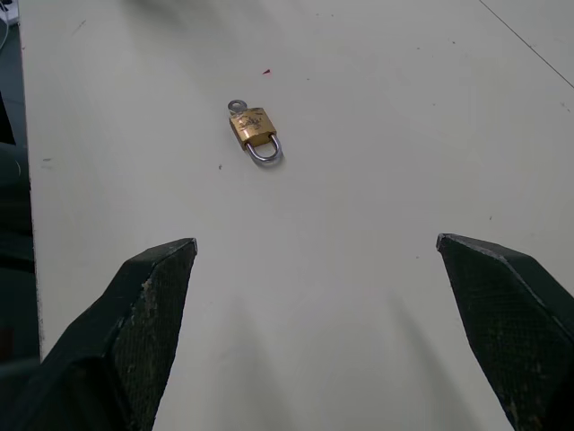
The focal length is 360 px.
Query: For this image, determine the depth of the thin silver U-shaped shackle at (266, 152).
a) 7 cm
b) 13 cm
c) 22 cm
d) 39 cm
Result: c)
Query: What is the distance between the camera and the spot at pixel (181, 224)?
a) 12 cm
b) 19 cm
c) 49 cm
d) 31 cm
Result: b)
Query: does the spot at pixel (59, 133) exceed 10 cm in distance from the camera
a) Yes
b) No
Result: a)
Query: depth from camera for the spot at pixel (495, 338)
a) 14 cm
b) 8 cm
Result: b)
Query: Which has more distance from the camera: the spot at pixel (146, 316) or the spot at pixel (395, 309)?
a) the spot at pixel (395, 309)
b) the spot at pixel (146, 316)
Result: a)
